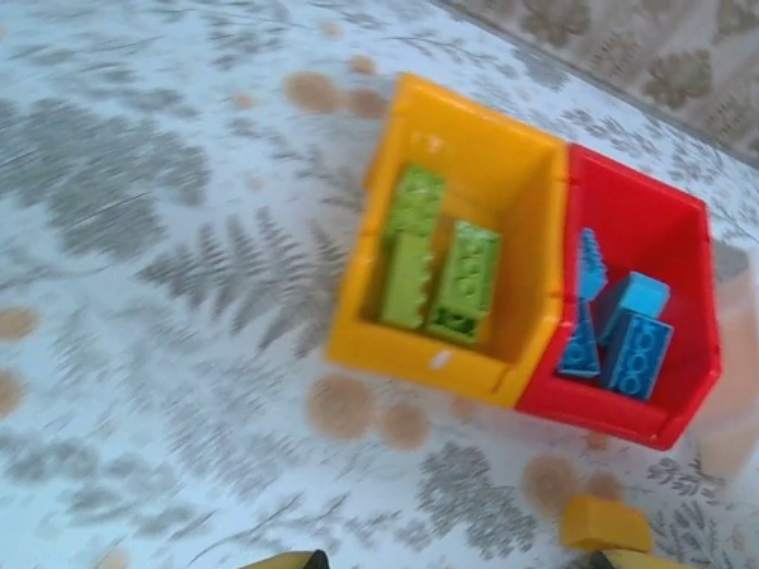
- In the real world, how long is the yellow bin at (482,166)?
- Approximately 180 mm
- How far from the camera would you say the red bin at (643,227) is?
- Approximately 446 mm
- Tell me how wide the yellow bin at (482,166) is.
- Approximately 119 mm
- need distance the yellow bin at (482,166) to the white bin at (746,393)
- Approximately 242 mm
